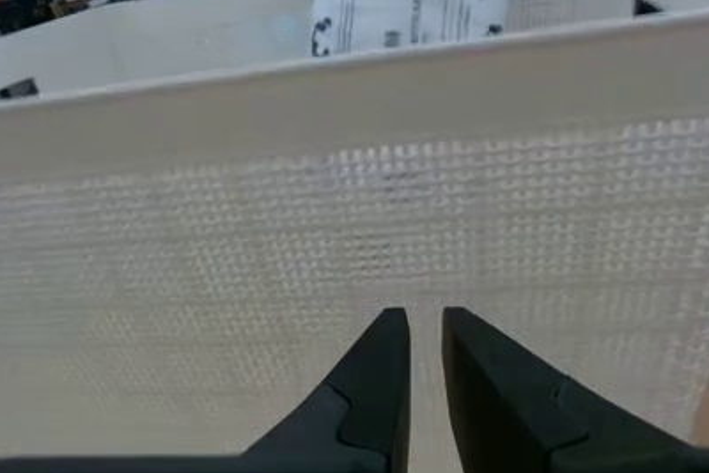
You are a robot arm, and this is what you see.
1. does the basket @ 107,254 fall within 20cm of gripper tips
Yes.
